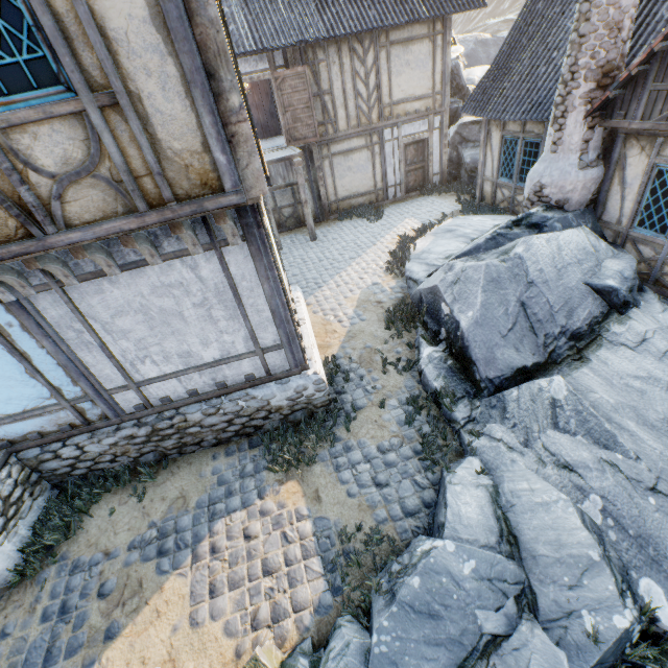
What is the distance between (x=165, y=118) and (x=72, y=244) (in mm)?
1643

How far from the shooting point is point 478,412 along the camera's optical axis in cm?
546

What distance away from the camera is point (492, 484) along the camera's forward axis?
14.8 ft

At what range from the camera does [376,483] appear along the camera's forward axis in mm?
4992

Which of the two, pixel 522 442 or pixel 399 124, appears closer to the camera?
pixel 522 442

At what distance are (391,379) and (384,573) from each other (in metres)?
3.32

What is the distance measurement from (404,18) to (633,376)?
41.6 ft

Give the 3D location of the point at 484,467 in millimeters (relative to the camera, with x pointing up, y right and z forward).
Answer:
(-1893, 2145, 4750)

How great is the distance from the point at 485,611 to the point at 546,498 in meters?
1.53

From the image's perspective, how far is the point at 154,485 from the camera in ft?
18.4

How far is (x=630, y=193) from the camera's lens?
7062 mm

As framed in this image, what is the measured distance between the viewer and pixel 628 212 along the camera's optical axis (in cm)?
721

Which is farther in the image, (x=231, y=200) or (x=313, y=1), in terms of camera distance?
(x=313, y=1)

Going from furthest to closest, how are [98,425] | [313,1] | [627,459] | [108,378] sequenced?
[313,1]
[98,425]
[108,378]
[627,459]

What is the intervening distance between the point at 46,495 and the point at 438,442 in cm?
658

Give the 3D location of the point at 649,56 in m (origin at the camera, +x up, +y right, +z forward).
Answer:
(4.83, 5.50, 5.82)

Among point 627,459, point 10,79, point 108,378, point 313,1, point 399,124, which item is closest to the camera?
point 10,79

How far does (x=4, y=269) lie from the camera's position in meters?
3.71

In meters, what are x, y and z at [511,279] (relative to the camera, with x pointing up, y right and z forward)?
(1.04, 3.38, 6.35)

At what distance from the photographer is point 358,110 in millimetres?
12547

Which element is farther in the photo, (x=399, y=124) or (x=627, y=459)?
(x=399, y=124)

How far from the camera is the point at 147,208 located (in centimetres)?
327

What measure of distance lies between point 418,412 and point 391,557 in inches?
89.3
